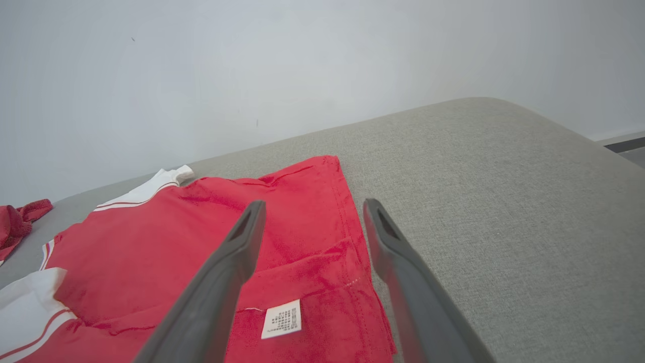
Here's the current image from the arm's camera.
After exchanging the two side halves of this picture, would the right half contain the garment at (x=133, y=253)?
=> yes
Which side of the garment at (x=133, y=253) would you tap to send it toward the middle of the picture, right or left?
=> left
